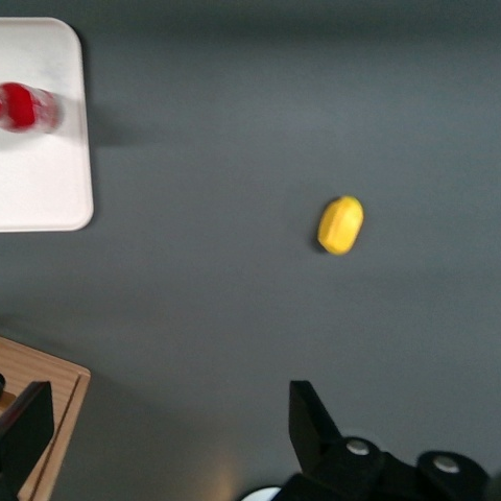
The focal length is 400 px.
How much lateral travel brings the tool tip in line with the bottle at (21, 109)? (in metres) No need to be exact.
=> 0.16 metres left
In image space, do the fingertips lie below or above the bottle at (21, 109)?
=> below
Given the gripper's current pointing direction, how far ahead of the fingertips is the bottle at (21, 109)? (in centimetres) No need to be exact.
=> 26 centimetres
